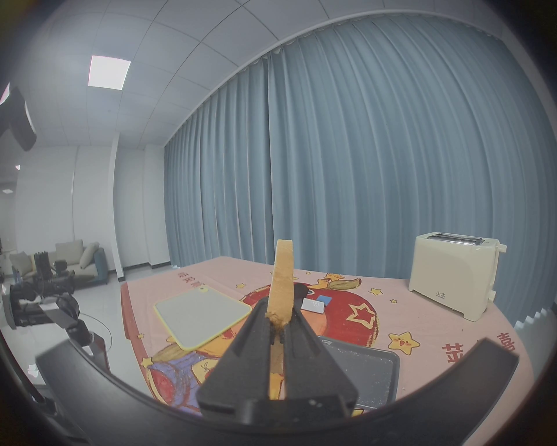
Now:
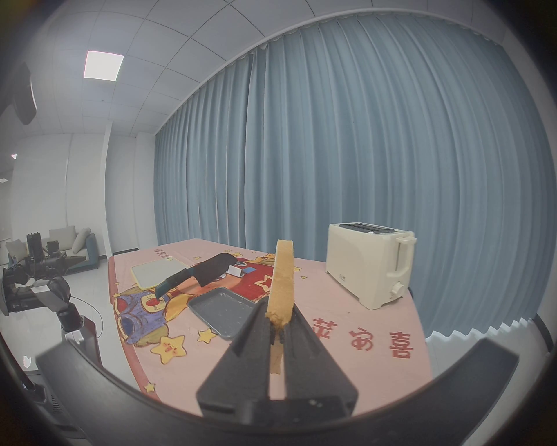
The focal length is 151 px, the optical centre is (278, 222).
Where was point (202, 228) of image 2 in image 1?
[221, 242]
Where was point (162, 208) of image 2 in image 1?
[174, 222]
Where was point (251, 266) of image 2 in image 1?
[322, 294]
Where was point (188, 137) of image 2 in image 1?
[201, 147]
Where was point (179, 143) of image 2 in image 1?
[191, 153]
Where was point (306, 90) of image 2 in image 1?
[334, 92]
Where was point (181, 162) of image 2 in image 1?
[194, 173]
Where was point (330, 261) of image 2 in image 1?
[417, 278]
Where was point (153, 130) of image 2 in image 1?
[162, 142]
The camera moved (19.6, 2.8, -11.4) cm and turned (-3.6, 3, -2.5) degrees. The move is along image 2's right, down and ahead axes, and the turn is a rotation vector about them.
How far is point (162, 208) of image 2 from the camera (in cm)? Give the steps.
Match in image 1: (174, 222)
Lens distortion: too large to triangulate
Estimated depth ≈ 260.4 cm
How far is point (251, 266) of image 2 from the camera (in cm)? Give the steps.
Match in image 1: (322, 294)
Lens distortion: too large to triangulate
Estimated depth ≈ 53.6 cm
